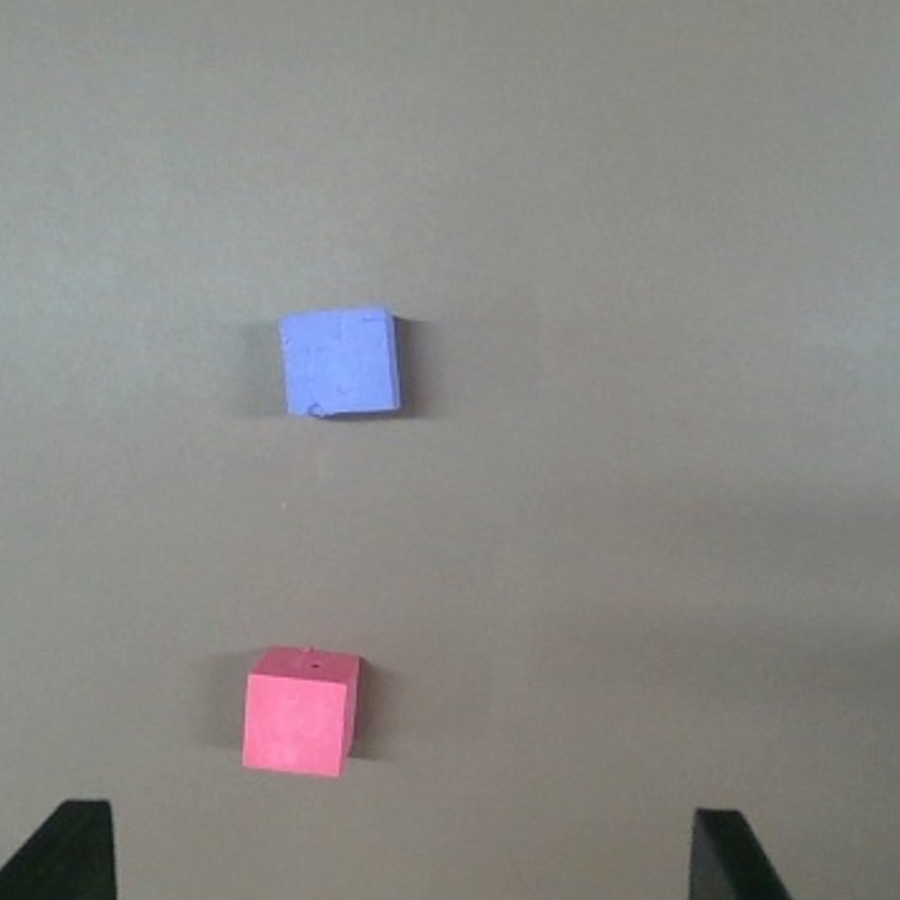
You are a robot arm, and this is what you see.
Turned upside down, would this picture show the purple-blue block located at [337, 350] on the gripper's right?
Answer:
yes
If you covered the right half of this photo with your hand, would most of the pinkish-red block located at [302, 691] still be visible?
Answer:
yes
